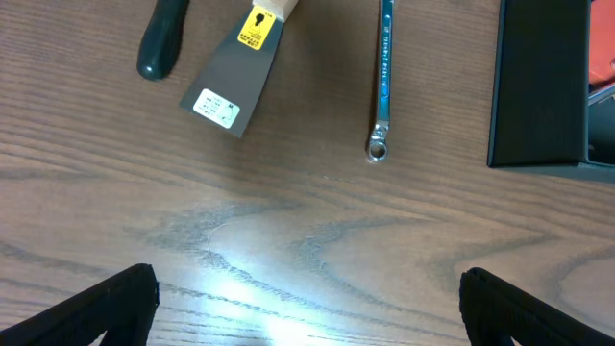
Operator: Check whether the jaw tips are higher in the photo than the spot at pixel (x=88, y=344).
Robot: yes
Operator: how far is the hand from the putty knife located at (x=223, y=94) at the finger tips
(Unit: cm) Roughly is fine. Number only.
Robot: 17
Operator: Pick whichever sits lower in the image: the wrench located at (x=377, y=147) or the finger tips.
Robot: the finger tips
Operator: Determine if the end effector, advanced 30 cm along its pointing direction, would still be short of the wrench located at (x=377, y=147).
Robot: no
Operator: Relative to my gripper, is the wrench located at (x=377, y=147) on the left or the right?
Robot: right
